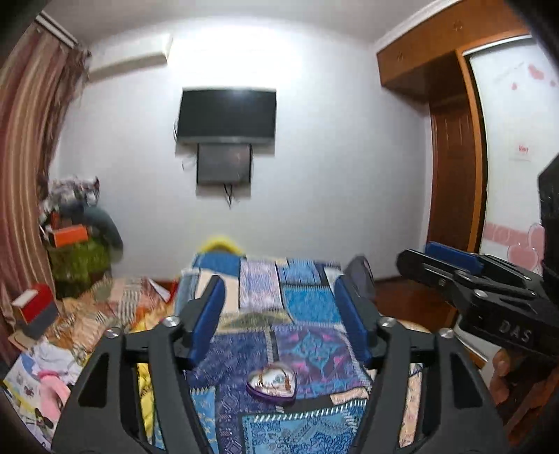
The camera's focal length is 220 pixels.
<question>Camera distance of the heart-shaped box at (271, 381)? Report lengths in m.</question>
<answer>approximately 0.34m</answer>
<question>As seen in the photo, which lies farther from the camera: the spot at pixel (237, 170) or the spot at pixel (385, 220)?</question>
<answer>the spot at pixel (385, 220)</answer>
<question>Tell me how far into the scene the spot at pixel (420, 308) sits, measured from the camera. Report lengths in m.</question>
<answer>approximately 1.57m</answer>
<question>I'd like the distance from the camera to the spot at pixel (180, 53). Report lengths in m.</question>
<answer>approximately 1.24m</answer>
